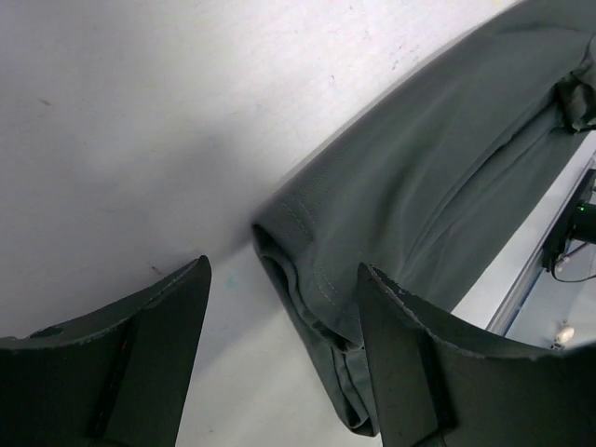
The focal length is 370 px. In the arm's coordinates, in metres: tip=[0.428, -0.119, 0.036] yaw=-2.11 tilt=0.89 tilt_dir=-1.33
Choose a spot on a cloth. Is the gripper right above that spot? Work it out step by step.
Cloth: at (423, 190)
Where the gripper would land: (249, 252)
Error right in the picture ~ 0.142 m
Error up in the picture ~ 0.010 m
Picture right, in the arm's axes = (cos(yaw), sin(yaw)) = (cos(-2.11), sin(-2.11)) = (-0.513, -0.858)
Picture up, in the arm's axes = (-sin(yaw), cos(yaw)) = (0.858, -0.513)
Move = error right * picture right + error up * picture up = 0.142 * (-0.513, -0.858) + 0.010 * (0.858, -0.513) = (-0.064, -0.127) m
Target = tip + move = (0.428, -0.119) + (-0.064, -0.127) = (0.364, -0.246) m
Length of the move = sqrt((-0.064)**2 + (-0.127)**2) = 0.142 m
Lined up (within 0.02 m)? 0.142 >= 0.02, so no
